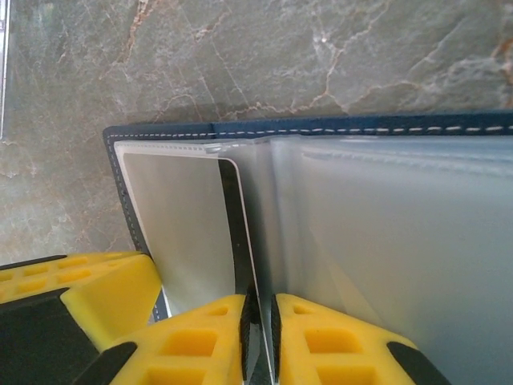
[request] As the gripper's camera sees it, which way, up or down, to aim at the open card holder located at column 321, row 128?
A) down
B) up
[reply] B
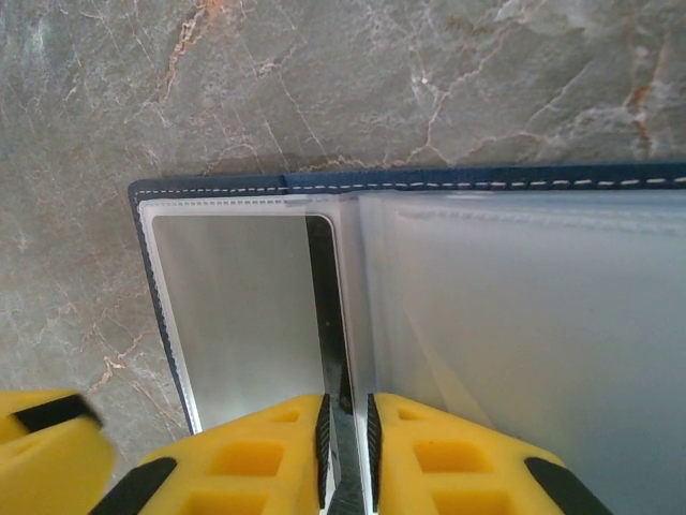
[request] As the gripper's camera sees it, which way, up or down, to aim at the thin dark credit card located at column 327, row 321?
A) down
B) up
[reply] B
